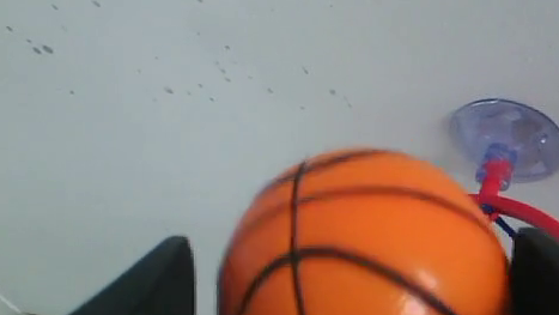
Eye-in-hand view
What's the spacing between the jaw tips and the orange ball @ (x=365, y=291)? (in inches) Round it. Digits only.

1

